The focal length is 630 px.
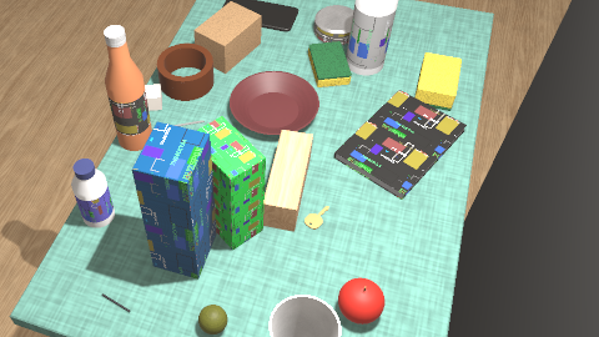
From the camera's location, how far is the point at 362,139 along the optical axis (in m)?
1.074

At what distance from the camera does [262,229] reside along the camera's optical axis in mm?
962

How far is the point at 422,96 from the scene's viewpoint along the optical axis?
1135mm

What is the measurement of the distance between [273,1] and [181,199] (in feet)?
2.244

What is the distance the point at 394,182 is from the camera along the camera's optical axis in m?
1.021

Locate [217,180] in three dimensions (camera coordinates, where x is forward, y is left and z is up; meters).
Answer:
(0.842, 0.109, -0.016)

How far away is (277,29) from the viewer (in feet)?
4.121

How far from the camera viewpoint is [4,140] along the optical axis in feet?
6.676

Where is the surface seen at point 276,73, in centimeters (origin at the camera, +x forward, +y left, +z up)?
(115.0, 4.2, 17.2)

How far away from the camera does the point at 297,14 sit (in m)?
1.290

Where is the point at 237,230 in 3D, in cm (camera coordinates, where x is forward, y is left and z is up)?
(90.8, 8.9, -8.9)

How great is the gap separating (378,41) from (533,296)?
1.563ft

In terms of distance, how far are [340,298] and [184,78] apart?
0.477 metres

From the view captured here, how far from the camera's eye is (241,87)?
44.34 inches

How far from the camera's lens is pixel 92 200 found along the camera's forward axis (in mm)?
891

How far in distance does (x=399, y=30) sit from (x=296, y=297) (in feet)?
2.218
